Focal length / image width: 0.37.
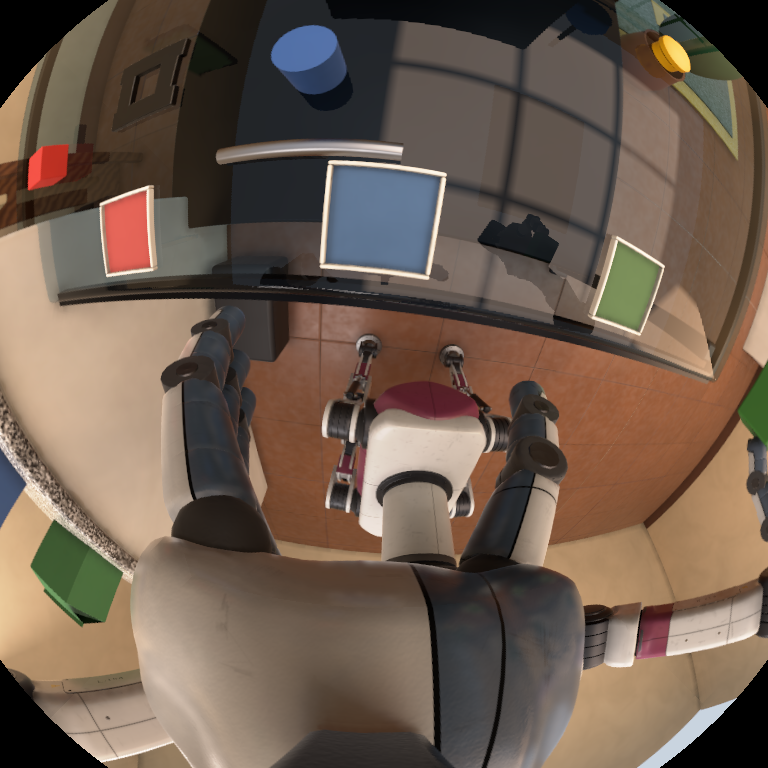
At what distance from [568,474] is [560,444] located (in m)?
0.376

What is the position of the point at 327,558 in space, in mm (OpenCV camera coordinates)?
(-474, 1465, 2053)

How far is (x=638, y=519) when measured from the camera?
2.231 meters

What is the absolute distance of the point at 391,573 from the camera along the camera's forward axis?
0.112 feet

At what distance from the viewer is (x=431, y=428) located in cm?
56.4

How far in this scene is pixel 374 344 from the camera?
1038 mm

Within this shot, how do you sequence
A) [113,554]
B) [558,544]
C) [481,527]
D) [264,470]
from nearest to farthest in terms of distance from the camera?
[481,527], [113,554], [264,470], [558,544]

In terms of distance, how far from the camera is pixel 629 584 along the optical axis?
1.689m

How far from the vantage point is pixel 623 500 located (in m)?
1.867

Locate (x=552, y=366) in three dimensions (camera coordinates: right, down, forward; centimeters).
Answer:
(74.4, -7.7, 110.6)

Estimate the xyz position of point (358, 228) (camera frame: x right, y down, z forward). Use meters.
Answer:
(-0.021, -0.131, 0.214)

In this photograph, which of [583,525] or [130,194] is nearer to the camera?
[130,194]

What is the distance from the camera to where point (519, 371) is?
1125 mm

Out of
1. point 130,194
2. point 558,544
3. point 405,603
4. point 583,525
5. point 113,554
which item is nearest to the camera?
point 405,603

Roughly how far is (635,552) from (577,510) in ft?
5.398

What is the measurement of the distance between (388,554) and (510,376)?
0.910 metres

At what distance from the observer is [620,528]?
2288 millimetres

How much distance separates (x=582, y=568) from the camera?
1973 mm

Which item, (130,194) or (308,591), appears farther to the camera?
(130,194)

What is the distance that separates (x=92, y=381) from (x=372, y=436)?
0.627 m

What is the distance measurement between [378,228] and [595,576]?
344.8 cm

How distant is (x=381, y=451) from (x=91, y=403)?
0.653m

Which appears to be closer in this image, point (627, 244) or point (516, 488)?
point (516, 488)
